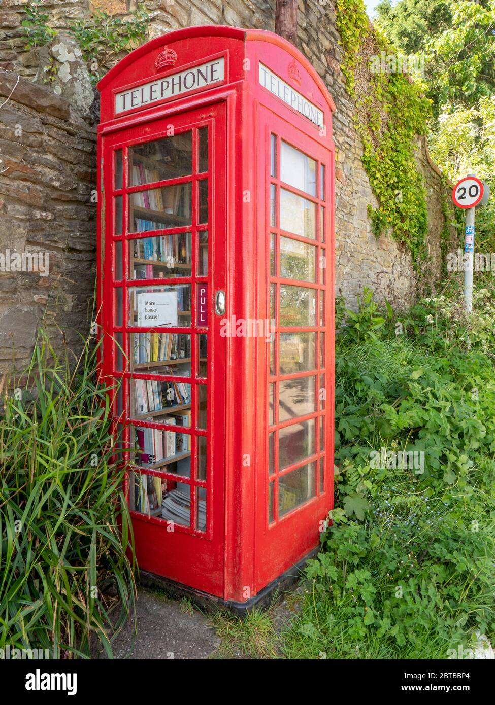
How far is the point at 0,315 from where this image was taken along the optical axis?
257 cm

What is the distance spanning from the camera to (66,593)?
6.61ft

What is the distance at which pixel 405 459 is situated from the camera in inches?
145

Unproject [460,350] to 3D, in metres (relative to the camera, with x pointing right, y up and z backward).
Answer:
(2.49, 0.03, -5.46)

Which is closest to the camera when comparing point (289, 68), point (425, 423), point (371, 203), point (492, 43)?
point (289, 68)

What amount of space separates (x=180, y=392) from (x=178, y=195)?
3.63 ft

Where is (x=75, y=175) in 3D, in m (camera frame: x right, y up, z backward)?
(-1.11, 1.15, -3.03)

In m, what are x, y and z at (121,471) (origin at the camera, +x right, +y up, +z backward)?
(-0.69, -0.65, -2.56)

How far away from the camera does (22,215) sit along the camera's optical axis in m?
2.69

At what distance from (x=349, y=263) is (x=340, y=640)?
4.98 meters

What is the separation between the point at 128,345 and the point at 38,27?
258 centimetres

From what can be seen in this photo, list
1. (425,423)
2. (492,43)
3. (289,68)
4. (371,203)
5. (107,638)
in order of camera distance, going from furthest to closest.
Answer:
(492,43) → (371,203) → (425,423) → (289,68) → (107,638)

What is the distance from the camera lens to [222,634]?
230 cm

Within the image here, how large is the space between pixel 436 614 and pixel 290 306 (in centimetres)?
181

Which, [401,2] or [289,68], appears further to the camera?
[401,2]

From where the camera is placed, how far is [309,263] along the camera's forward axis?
2961 millimetres

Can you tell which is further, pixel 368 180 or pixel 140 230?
pixel 368 180

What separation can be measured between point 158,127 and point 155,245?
25.4 inches

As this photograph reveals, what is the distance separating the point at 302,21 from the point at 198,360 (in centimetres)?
454

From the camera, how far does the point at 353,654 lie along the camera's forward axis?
222cm

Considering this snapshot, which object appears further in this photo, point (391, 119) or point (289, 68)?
point (391, 119)

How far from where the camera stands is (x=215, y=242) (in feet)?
7.86

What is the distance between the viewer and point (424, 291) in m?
8.03
